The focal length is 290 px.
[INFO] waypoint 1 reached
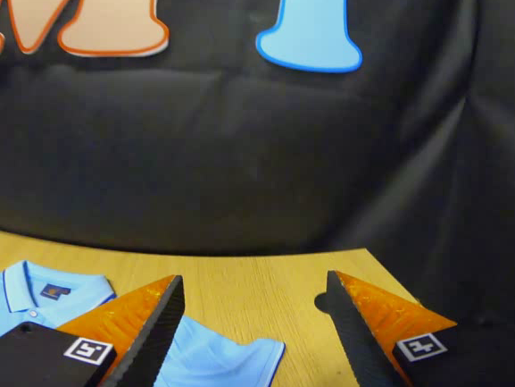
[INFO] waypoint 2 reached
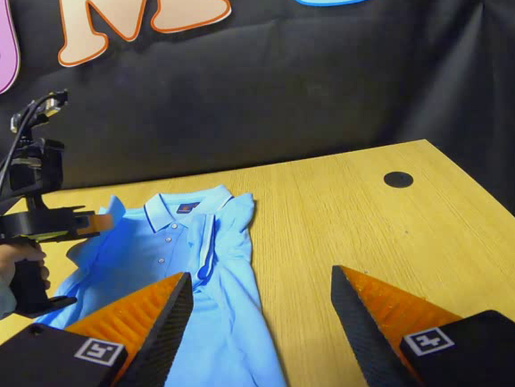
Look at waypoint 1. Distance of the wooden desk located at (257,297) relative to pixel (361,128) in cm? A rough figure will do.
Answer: Around 33 centimetres.
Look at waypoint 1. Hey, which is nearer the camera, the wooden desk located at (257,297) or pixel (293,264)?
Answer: The wooden desk located at (257,297).
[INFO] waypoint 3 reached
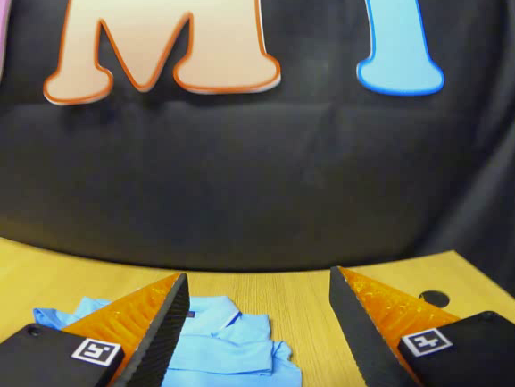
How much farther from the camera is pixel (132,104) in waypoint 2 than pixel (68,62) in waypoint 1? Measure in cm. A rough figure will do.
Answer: 23 centimetres.
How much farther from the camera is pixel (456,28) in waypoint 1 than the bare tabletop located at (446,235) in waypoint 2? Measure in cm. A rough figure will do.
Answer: 7 centimetres.
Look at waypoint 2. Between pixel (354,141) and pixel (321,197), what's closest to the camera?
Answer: Pixel (321,197).
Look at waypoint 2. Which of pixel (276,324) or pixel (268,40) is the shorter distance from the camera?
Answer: Pixel (276,324).
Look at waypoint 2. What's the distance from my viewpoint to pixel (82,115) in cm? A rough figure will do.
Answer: Around 49 centimetres.
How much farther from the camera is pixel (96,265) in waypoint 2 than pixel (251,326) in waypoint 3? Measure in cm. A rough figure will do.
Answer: 6 centimetres.
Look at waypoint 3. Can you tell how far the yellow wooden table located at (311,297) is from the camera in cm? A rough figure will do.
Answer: Around 40 centimetres.
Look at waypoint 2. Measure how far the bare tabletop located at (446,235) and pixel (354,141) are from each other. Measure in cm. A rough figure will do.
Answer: Around 33 centimetres.
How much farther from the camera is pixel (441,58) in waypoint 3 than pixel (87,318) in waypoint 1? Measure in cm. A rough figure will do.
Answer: 27 centimetres.
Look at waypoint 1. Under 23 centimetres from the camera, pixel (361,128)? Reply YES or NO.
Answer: NO.
